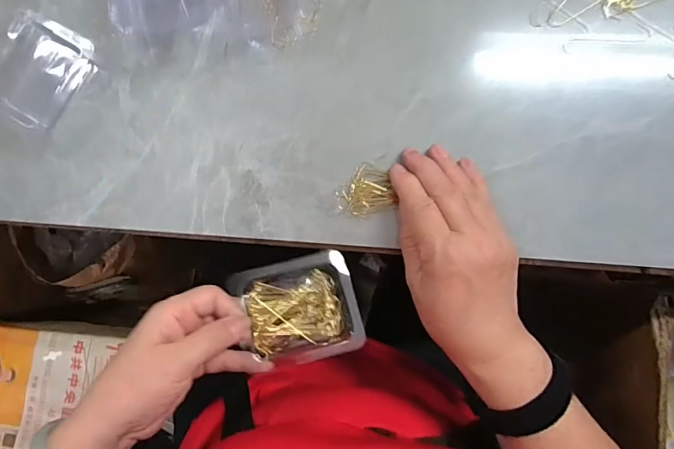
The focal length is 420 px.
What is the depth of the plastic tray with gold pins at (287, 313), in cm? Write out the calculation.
Opposite edges: (228, 292), (345, 262)
Real span ≈ 9.4 cm
Span in the image = √((345 - 228)² + (292 - 262)²) = 121 px
Distance = focal length · real span / span in the image = 420 · 9.4 / 121 = 32.6 cm
